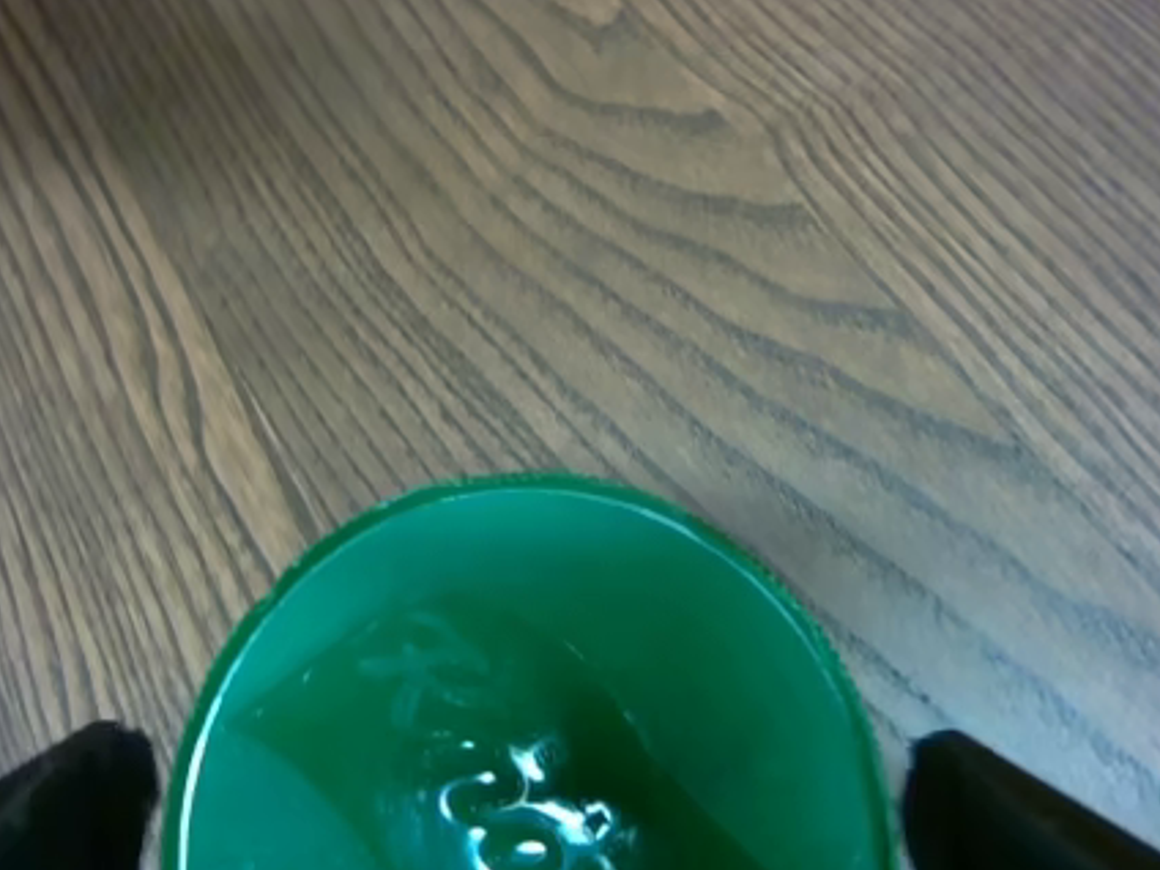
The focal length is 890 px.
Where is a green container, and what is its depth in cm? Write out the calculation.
Location: (529, 742)
Edge pixels: (195, 709), (860, 709)
Apparent span = 860 - 195 = 665 px
True span ≈ 6.0 cm
Depth = focal length × true span / apparent span = 890 × 6.0 / 665 = 8.0 cm
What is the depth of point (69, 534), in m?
0.188
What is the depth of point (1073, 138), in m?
0.182
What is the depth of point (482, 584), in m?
0.086
